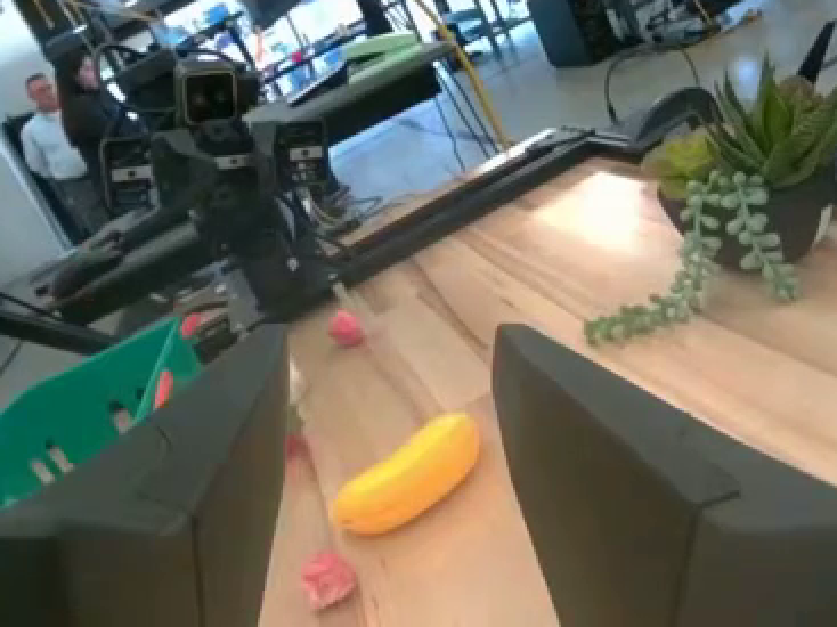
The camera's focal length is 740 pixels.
Please say if the banana is on the left or right of the tool. Right, no doubt.
How far in front of the tool tip does the banana sit along the approach axis, ignoring sideways offset? Approx. 221 millimeters.
Operator here: in the gripper camera, should I jog up or down to aim at the banana? Down.
